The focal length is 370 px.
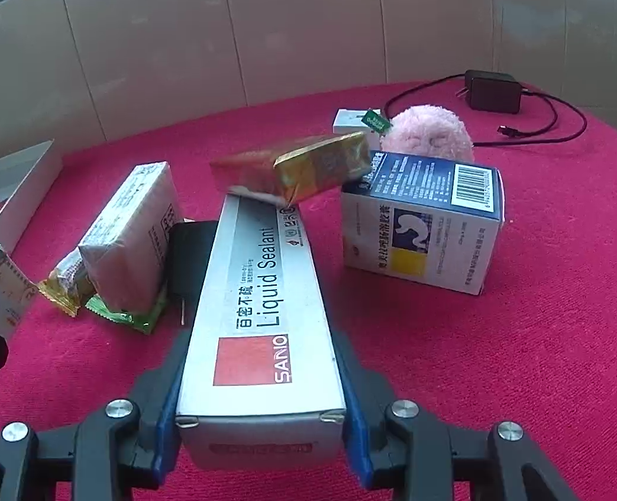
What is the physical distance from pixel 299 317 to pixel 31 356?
18.1cm

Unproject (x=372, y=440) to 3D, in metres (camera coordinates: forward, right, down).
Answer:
(0.072, 0.015, 0.042)

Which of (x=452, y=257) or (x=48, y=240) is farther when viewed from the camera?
(x=48, y=240)

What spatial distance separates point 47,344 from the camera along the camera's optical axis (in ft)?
0.581

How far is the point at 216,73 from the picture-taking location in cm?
41.4

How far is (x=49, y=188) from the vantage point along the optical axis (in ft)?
1.098

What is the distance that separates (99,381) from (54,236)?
0.176 m

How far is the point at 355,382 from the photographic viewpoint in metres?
0.089

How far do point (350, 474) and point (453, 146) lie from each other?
0.176 m

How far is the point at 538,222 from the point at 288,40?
1.180ft

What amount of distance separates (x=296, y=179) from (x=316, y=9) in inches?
14.52

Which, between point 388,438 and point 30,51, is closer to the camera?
point 388,438

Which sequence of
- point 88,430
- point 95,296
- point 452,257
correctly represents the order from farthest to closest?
point 95,296 → point 452,257 → point 88,430

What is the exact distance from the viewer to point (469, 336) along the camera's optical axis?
0.166 meters

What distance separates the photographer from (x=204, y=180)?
1.008ft

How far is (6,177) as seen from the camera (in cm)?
35.1

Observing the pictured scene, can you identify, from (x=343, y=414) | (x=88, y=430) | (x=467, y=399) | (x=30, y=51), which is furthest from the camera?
(x=30, y=51)

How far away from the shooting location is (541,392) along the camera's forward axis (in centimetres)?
13.6

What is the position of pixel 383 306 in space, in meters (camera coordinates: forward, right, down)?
(0.187, 0.040, 0.029)

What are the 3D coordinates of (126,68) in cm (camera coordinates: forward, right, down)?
(37.6, -22.2, -23.0)

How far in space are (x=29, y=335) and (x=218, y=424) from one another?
190 millimetres

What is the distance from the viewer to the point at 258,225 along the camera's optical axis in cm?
16.4

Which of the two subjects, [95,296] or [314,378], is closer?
[314,378]
